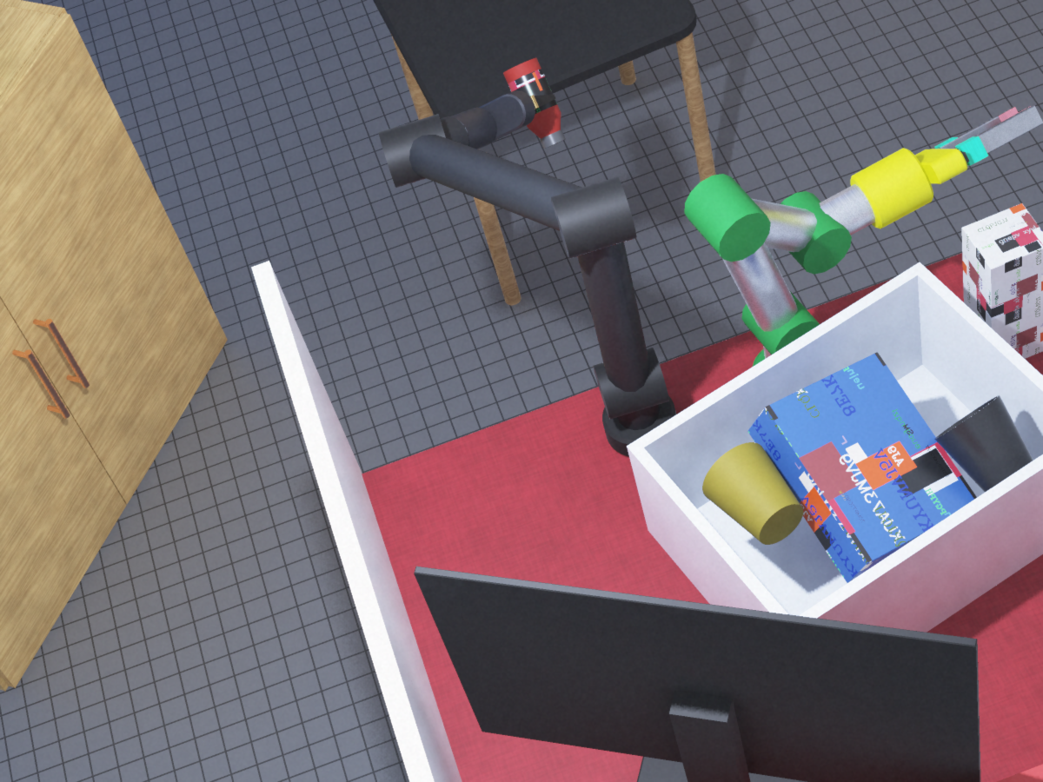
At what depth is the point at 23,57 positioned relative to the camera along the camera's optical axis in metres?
2.960

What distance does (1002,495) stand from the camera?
2128 mm

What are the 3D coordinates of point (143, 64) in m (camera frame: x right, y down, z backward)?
(-0.748, -0.646, -4.085)

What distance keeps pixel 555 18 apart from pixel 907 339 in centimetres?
109.2

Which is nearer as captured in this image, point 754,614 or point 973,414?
point 754,614

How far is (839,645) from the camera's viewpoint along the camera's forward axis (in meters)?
1.791

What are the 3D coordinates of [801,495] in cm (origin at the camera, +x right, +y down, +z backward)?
(30.1, 11.2, -221.4)

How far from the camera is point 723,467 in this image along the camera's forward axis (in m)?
2.198

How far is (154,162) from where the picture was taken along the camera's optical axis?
391.3cm

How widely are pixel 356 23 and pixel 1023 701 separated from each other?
230.5cm

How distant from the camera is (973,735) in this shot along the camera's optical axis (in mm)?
1862

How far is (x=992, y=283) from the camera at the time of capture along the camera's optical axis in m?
2.299

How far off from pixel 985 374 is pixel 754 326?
26.5 cm

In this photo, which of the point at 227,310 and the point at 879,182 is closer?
the point at 879,182

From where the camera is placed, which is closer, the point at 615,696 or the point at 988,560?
the point at 615,696

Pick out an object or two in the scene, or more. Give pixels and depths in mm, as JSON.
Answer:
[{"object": "bottle", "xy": [537, 86], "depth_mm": 2569}]

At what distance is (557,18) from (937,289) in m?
1.150

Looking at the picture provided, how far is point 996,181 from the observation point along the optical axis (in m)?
3.498
